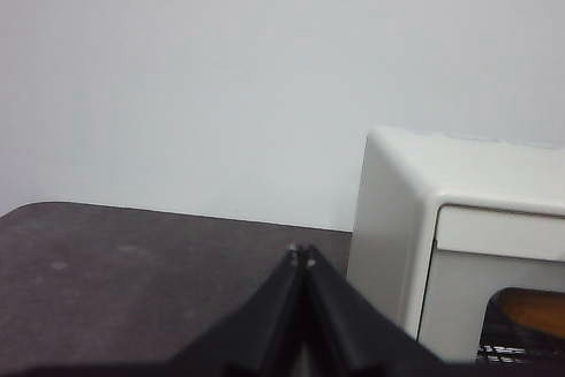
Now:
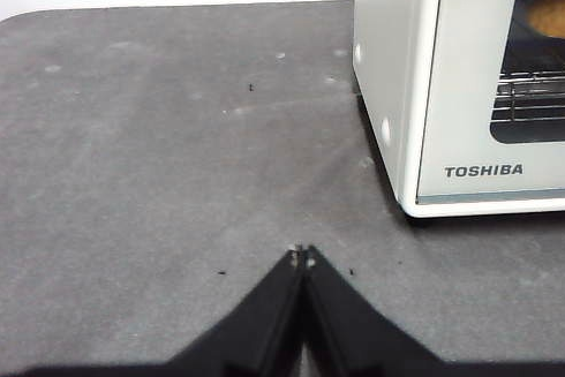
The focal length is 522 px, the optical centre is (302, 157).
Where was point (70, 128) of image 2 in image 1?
[65, 335]
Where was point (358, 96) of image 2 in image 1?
hidden
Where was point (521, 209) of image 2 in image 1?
out of view
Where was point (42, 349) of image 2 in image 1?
out of view
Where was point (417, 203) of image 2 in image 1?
out of view
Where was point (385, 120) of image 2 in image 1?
hidden
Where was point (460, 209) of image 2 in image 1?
out of view
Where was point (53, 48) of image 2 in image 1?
[63, 243]
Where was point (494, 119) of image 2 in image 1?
out of view
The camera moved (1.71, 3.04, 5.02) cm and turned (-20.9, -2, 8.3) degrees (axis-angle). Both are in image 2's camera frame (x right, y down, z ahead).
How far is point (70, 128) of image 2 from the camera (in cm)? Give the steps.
In image 1: (65, 335)
Lens distortion: small
With the camera's turn undone = (65, 335) rotated by (20.9, 2, -8.3) degrees = (113, 166)
Parallax in x = 113 − 70 = 43 px
Pixels from centre = 113 − 302 = -189 px
Depth = (focal length × move right − pixels from centre × move ahead) / parallax = (522 × 1.71 − (-189) × 5.02) / 43 = (892.62 − (-948.78)) / 43 = 1841.4 / 43 = 42.8 cm
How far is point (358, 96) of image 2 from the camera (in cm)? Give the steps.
In image 1: hidden, so can't triangulate
Estimated depth ≈ 46.2 cm
